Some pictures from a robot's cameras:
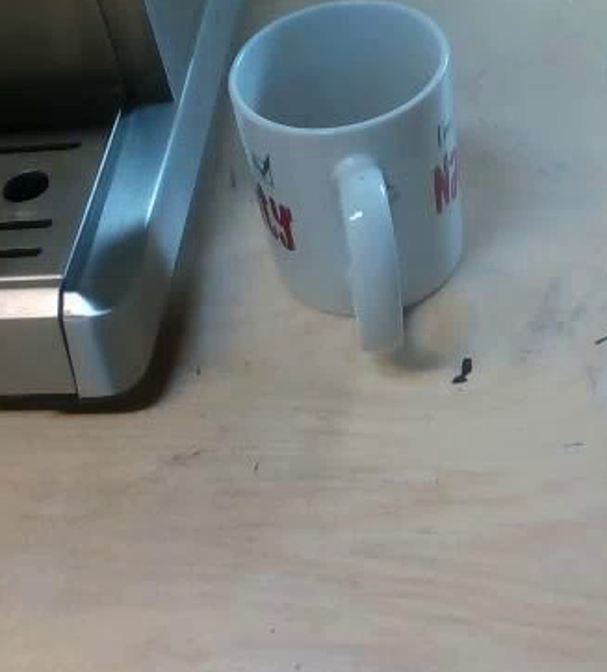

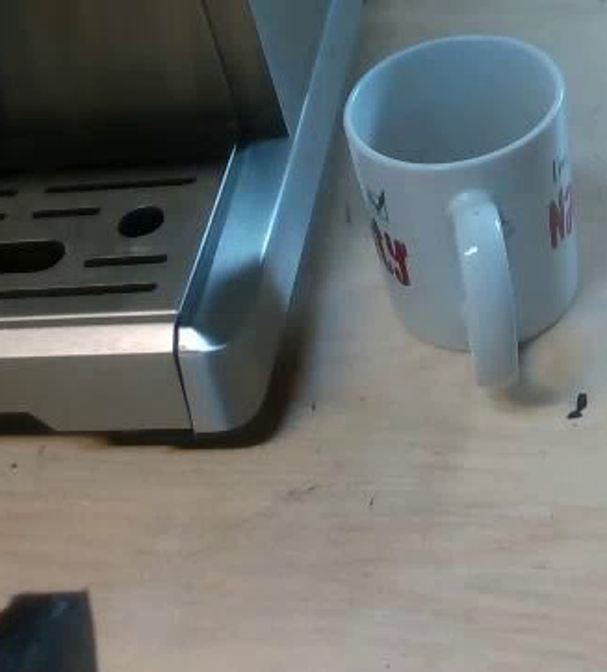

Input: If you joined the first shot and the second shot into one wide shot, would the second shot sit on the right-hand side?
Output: No
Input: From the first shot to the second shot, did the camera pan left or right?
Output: Left
